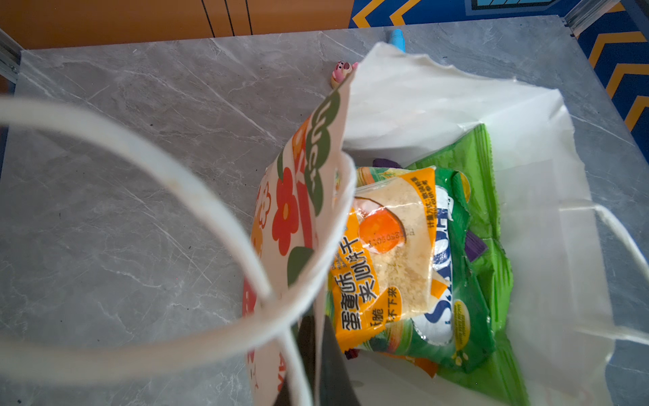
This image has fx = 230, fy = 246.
> Compare the depth of pixel <81, 265> and pixel <247, 14>; which is closer to the camera?
pixel <81, 265>
> Pixel <354, 305> is how far from the camera? (in inches)
5.3 in
> Pixel <350, 332> to pixel <354, 305>, how far? (in inches)
0.6 in
> Check whether the distance from the camera to pixel <572, 364> exceeds 3 in. Reply YES or NO.
YES
> Which is the far one, pixel <123, 86> or pixel <350, 332>?
pixel <123, 86>
